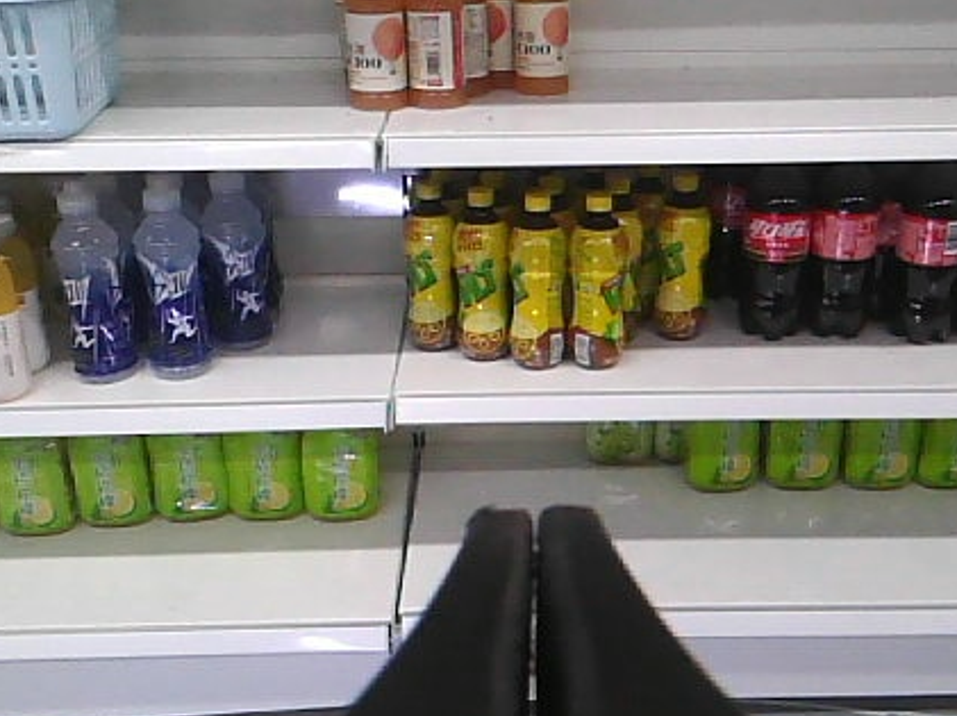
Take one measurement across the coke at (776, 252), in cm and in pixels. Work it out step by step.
Real size ≈ 7.2 cm
Edge pixels: (744, 249), (805, 256)
Size in pixels = sqrt((805 - 744)^2 + (256 - 249)^2) = 61 px
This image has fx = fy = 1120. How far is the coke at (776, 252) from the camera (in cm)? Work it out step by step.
Depth = focal length * real size / size in pixels = 1120 * 7.2 / 61 = 132.2 cm
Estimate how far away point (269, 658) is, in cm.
131.7
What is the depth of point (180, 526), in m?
1.46
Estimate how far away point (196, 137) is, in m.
1.14
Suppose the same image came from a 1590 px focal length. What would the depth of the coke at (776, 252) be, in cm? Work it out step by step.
Depth = focal length * real size / size in pixels = 1590 * 7.2 / 61 = 187.7 cm
